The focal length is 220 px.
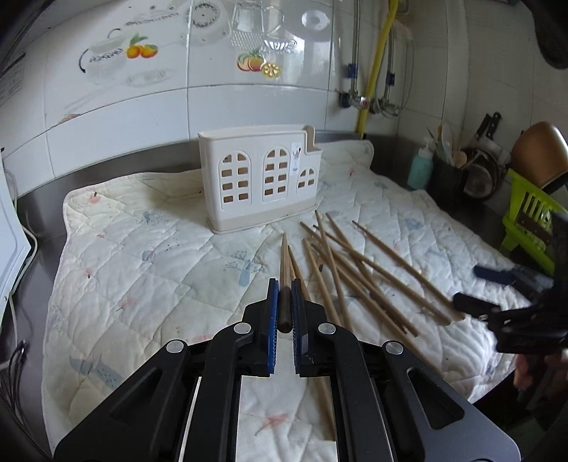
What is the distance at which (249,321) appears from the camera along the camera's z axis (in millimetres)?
87

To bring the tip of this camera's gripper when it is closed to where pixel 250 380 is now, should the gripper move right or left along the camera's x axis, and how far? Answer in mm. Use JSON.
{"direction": "left", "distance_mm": 29}

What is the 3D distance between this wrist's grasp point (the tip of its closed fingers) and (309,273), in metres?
0.132

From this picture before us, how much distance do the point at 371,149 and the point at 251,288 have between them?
0.540m

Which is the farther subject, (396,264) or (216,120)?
(216,120)

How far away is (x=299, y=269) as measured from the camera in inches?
10.39

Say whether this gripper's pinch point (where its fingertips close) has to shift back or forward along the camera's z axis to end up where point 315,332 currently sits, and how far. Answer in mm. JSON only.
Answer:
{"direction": "back", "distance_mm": 51}

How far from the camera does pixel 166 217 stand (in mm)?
342

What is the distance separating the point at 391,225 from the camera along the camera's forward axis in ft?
1.183

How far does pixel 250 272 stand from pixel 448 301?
25.4 centimetres

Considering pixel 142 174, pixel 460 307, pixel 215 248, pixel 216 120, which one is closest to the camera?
pixel 460 307

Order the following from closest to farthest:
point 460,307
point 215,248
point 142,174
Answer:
point 460,307
point 215,248
point 142,174

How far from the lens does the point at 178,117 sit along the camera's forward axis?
1.133 ft

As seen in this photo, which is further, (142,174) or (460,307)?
(142,174)

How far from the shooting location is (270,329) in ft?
0.268

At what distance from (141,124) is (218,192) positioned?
0.786ft

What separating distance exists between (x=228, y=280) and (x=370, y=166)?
550 millimetres

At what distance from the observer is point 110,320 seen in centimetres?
16.7

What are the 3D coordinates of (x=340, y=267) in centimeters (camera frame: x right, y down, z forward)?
(6.9, 4.7, 26.7)

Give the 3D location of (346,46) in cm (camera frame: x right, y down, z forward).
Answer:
(15.5, -47.2, 39.9)

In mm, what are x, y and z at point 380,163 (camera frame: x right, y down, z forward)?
(303, -215, 639)

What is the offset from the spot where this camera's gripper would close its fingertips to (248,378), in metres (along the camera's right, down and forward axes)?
(-0.031, 0.089, 0.019)

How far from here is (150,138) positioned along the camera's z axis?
340 mm

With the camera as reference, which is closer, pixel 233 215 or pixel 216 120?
pixel 233 215

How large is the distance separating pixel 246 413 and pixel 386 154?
736mm

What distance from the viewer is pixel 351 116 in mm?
530

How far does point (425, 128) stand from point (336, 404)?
75.2 cm
